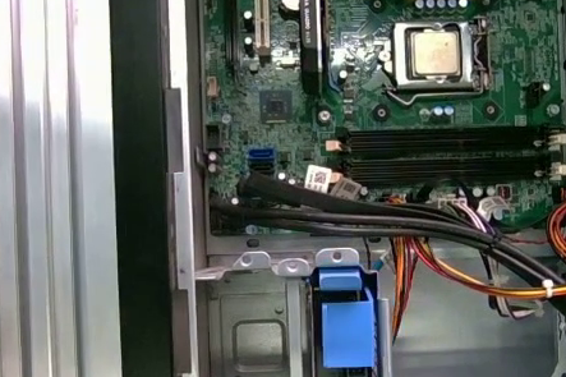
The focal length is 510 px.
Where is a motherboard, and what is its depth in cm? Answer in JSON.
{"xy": [380, 68], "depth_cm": 34.3}
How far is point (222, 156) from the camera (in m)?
0.34
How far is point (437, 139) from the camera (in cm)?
33.7
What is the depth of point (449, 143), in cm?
33.8
